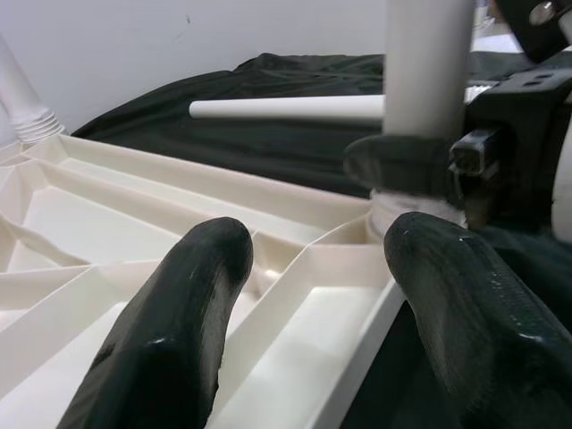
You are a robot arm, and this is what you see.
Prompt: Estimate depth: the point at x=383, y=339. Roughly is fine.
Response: 18 centimeters.

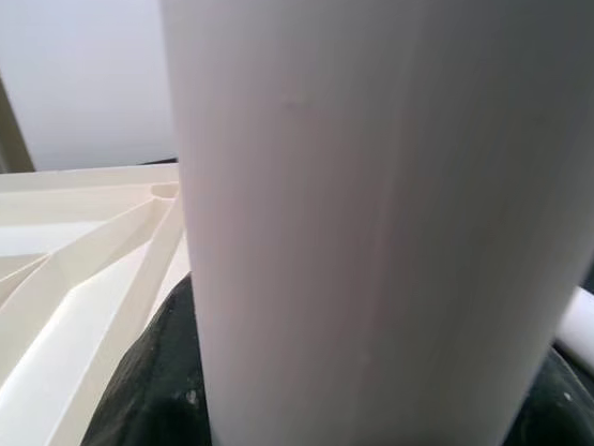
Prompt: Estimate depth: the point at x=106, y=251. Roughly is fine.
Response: 32 centimeters.

